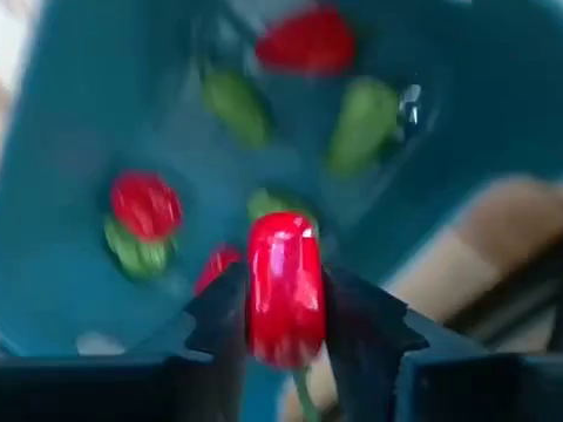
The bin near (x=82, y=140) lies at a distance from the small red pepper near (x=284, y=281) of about 11.9 centimetres.
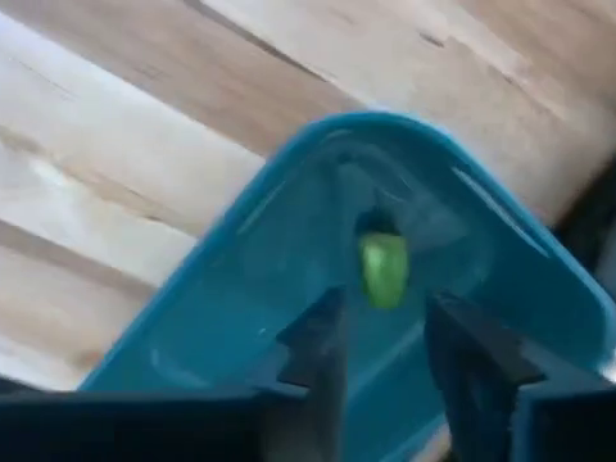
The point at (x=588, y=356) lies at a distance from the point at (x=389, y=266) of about 8.6 centimetres.
